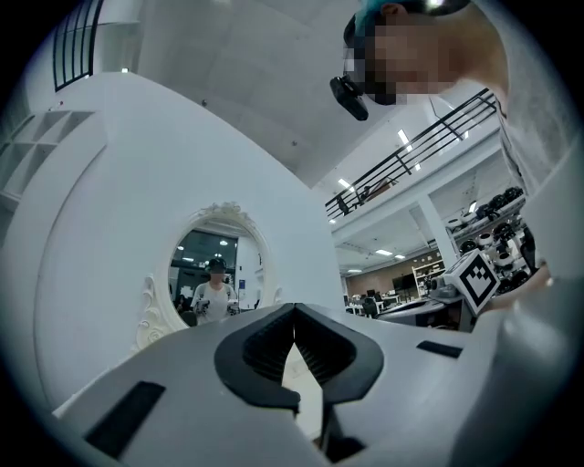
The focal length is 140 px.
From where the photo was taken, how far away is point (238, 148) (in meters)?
0.96

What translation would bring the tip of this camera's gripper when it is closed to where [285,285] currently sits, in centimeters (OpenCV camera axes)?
(-4.6, 22.4, 62.2)

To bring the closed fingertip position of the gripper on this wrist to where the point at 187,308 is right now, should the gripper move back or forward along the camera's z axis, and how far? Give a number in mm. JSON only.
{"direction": "forward", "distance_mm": 331}

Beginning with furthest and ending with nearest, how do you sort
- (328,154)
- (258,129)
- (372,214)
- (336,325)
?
(328,154) > (258,129) > (372,214) > (336,325)

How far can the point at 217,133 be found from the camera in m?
0.88

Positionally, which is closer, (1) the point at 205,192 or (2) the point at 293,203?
(1) the point at 205,192

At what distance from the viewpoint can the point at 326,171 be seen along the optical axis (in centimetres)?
464.9

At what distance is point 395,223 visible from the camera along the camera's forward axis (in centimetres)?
292.0

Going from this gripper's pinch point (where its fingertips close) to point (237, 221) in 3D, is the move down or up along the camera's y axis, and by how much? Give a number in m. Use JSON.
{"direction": "up", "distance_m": 0.127}

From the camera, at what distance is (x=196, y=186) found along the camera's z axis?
0.63m

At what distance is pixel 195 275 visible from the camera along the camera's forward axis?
0.52 meters

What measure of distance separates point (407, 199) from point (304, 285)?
2.63 m

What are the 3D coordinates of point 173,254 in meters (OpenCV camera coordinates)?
(-0.510, 0.083, 0.484)

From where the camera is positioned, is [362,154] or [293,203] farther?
[362,154]

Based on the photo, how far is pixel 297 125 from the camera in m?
3.40

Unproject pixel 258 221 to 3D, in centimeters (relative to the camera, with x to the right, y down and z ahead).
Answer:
(-19.6, -8.1, 79.0)

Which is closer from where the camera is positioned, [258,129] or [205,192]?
[205,192]

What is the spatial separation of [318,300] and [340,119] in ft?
14.93

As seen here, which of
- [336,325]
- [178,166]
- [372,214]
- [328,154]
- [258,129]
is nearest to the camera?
[336,325]

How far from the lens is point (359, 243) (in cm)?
392.1

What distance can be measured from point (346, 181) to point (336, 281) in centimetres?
489.0

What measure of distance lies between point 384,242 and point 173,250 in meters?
4.89

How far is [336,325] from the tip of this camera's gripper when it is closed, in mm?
44

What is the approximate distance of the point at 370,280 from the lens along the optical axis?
629.9 cm

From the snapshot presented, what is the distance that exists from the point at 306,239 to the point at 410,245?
221.28 inches

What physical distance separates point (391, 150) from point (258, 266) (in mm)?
5555

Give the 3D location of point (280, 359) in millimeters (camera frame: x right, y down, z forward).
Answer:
(-8, 88, 77)
